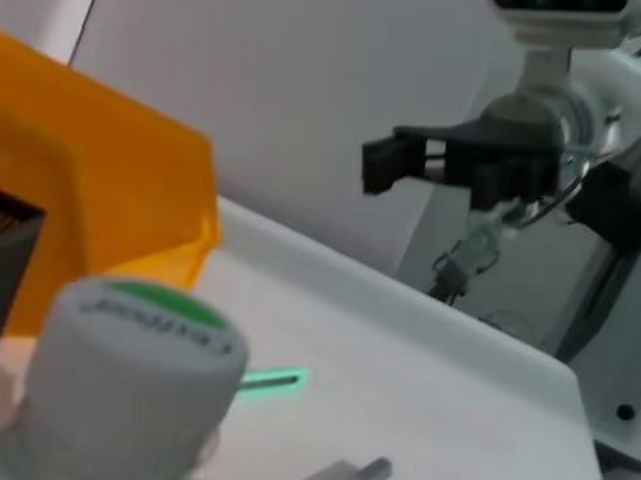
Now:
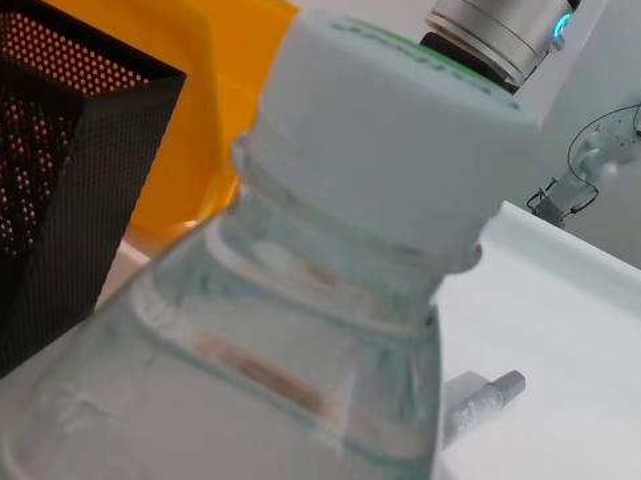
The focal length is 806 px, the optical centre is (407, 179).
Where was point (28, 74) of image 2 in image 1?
out of view
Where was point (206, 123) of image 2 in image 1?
[76, 245]
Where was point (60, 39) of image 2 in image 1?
out of view
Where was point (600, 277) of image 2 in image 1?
[479, 353]
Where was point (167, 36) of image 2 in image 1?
[39, 165]
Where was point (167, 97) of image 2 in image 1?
[30, 235]
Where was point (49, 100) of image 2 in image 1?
out of view
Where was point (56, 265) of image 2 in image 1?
out of view
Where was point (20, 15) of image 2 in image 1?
out of view
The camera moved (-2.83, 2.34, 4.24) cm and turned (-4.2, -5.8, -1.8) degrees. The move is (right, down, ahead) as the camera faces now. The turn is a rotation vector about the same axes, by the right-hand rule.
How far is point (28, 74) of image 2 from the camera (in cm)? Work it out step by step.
Same point in image 1: out of view, so can't triangulate
Estimated depth ≈ 23.6 cm
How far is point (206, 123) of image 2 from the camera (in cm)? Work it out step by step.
Same point in image 1: (76, 245)
Lens distortion: small
With the camera's turn undone = (76, 245) rotated by (4.2, 5.8, 1.8) degrees = (168, 176)
Parallax in y = 176 - 123 = 53 px
Pixels from centre = 176 - 179 = -3 px
Depth = (focal length * move down - pixels from centre * move ahead) / parallax = (806 * 2.34 - (-3) * 4.24) / 53 = (1886.04 - (-12.72)) / 53 = 1898.76 / 53 = 35.8 cm
